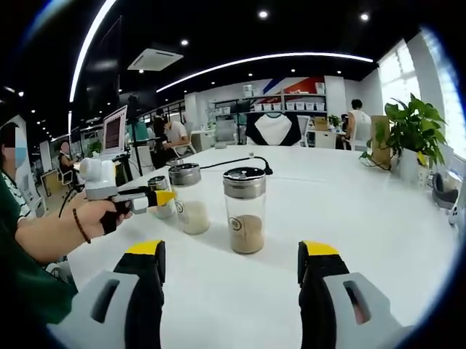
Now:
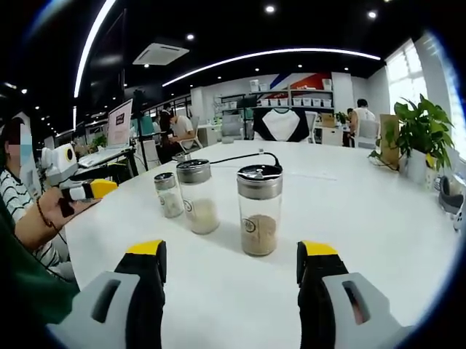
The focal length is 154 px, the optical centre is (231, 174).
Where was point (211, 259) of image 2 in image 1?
[202, 258]
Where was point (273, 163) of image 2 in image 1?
[263, 167]
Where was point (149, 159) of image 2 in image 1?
[144, 165]
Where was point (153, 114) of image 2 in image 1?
[148, 120]
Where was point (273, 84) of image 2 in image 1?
[266, 89]
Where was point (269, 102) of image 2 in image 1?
[263, 106]
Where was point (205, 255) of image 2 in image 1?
[196, 254]
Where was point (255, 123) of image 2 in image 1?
[247, 128]
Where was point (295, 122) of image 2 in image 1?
[288, 126]
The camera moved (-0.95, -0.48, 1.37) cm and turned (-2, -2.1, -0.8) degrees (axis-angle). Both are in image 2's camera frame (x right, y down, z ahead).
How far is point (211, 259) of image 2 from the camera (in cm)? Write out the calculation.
Match in image 1: (202, 258)
Lens distortion: too large to triangulate
Depth by eye ≈ 19.6 cm
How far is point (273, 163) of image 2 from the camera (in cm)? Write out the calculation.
Match in image 1: (263, 167)
Lens distortion: small
Corrected for the turn = (263, 167) rotated by (2, 2.1, 0.8) degrees = (269, 162)
Disparity in x = 269 − 273 = -4 px, too small to triangulate
Depth by eye ≈ 56.3 cm
